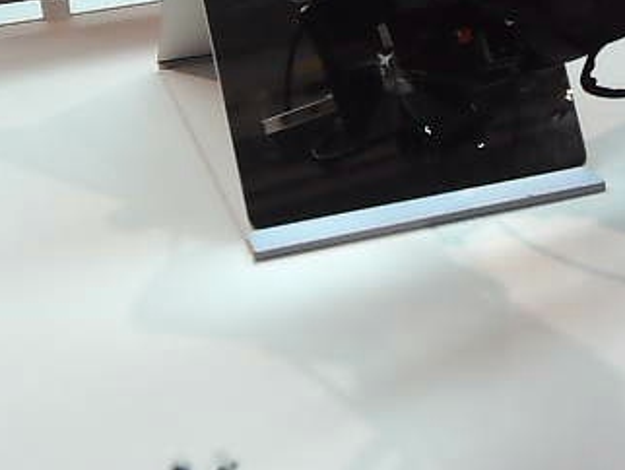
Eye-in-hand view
depth of the spot at column 274, row 204
Reply in plain English. Answer: From the lens, the spot at column 274, row 204 is about 44.4 centimeters away.
How much distance separates the camera from the spot at column 220, row 366? Reply in plain English. Answer: The spot at column 220, row 366 lies at roughly 36.2 centimeters from the camera.
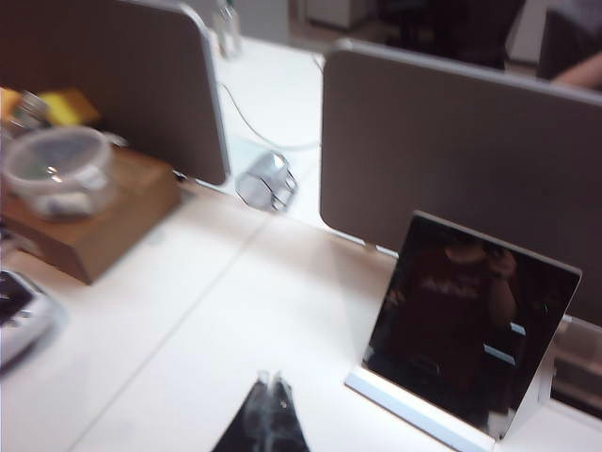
depth of the spot at column 467, row 27
Reply in plain English. Answer: From the lens, the spot at column 467, row 27 is about 206.5 centimeters away.
How much distance separates the camera from the spot at column 33, row 419? Reply in plain English. Answer: The spot at column 33, row 419 lies at roughly 54.6 centimeters from the camera.
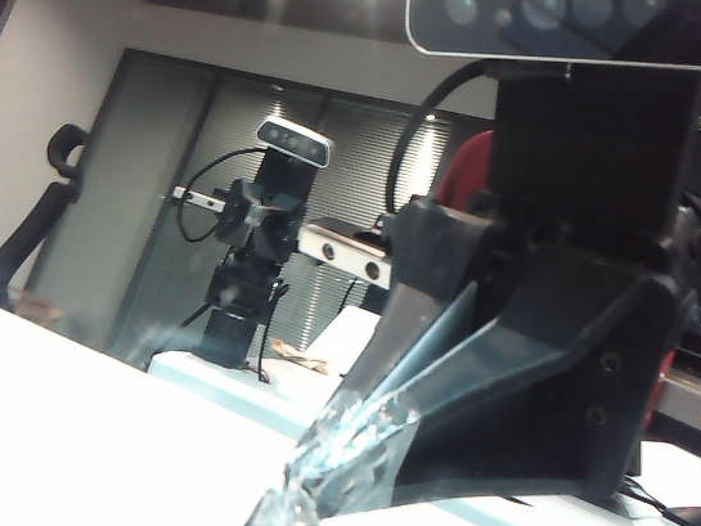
depth of the spot at column 555, row 337
Reply in plain English. Answer: From the lens, the spot at column 555, row 337 is about 12.2 centimeters away.
How much distance separates the camera from the spot at column 552, row 470? Reply in plain English. Answer: The spot at column 552, row 470 lies at roughly 13.7 centimeters from the camera.
